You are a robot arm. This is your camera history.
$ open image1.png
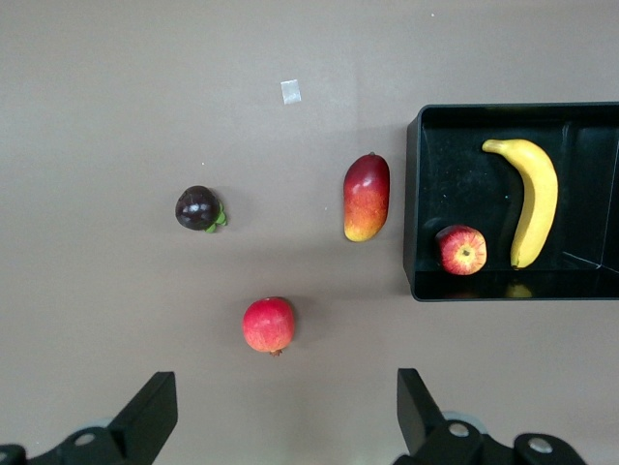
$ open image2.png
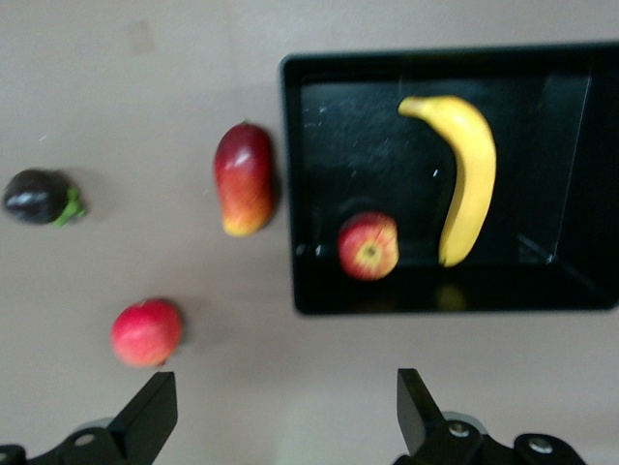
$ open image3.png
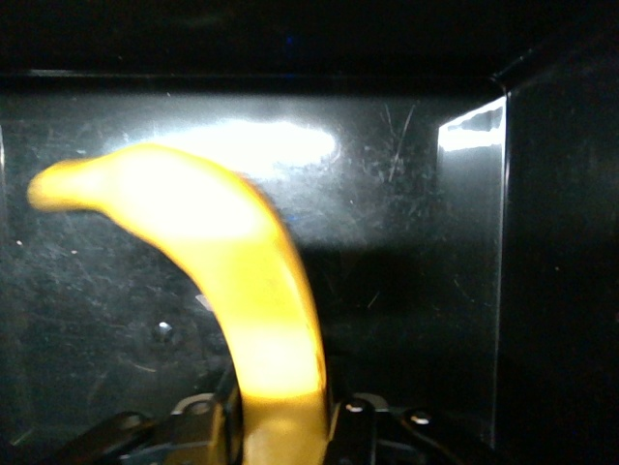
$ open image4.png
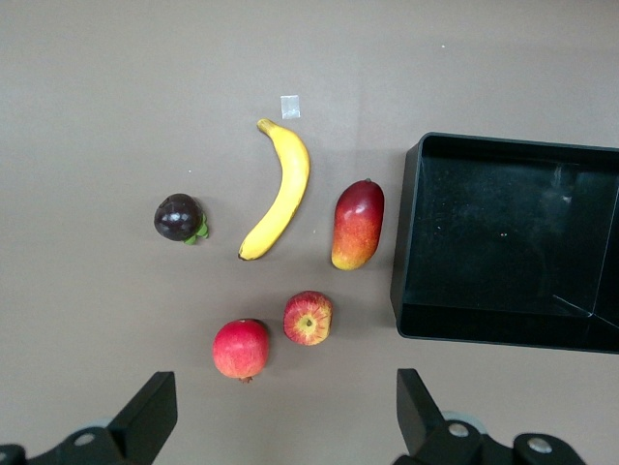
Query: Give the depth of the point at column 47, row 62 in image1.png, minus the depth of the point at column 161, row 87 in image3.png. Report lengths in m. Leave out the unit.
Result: 0.366
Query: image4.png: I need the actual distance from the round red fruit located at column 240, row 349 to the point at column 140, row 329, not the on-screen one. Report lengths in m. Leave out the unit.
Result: 0.175
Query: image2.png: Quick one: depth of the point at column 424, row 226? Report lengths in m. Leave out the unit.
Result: 0.445
